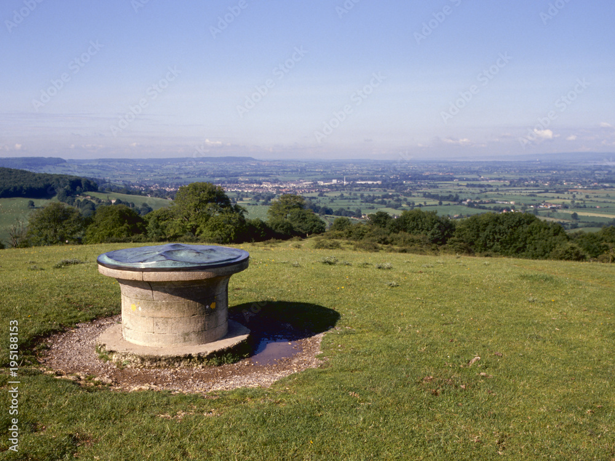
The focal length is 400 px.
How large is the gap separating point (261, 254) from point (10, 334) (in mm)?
15398

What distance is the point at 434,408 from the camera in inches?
263

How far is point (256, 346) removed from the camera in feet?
33.2

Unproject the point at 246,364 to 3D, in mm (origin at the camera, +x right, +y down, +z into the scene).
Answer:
(-1364, 3011, 9062)

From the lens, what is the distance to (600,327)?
38.6 feet

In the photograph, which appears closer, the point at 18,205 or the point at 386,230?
the point at 386,230

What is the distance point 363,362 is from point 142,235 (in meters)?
36.6

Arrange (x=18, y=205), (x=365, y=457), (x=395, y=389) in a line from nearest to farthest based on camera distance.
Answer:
(x=365, y=457) → (x=395, y=389) → (x=18, y=205)

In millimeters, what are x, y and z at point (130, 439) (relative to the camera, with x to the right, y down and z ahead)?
(-2352, 2785, 5355)

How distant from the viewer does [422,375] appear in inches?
313

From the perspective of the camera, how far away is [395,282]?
16188 mm

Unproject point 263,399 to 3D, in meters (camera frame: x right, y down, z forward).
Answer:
(-0.76, 2.90, 6.93)

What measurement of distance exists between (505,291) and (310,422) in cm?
1243

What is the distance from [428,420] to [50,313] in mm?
10087

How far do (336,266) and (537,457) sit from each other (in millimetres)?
14569

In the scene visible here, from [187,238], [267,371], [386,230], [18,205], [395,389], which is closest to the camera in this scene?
[395,389]

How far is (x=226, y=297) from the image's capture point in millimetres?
10000

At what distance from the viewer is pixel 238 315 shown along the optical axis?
1242 centimetres

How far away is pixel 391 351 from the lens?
9328 mm

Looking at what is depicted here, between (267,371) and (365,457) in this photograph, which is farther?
(267,371)

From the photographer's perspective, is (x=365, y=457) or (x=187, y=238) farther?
(x=187, y=238)

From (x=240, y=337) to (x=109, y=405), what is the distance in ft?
12.4

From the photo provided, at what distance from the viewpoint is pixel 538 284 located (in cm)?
1661
